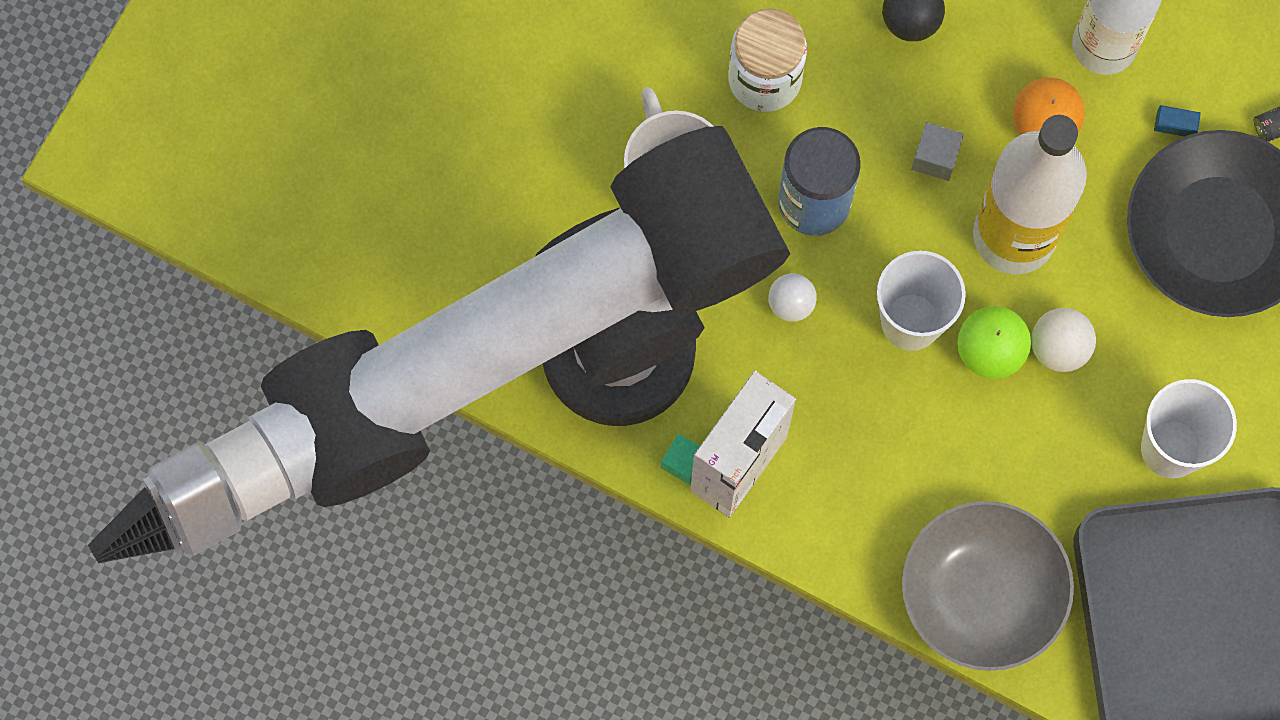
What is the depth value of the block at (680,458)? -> It's about 279 centimeters away.
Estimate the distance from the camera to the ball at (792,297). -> Somewhere near 281 centimeters.
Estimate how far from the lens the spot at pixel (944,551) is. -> About 279 centimeters.
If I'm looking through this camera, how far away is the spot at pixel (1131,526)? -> It's about 281 centimeters away.
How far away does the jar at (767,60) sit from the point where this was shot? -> About 280 centimeters.
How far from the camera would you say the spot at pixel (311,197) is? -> It's 288 centimeters away.
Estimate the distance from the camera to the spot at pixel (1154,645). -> 278 centimeters, roughly.
